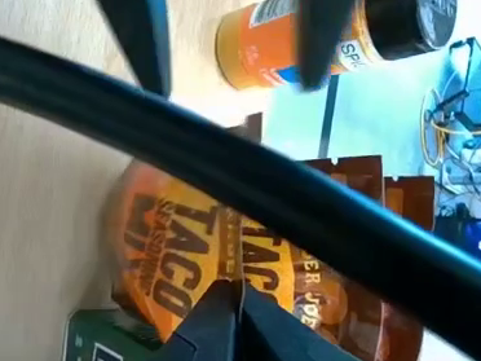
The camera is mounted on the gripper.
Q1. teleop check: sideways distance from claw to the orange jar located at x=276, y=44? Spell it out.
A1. Right: three centimetres

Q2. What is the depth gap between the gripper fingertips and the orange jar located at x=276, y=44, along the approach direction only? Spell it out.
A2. Fourteen centimetres

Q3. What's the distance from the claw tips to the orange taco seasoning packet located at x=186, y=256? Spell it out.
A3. Two centimetres

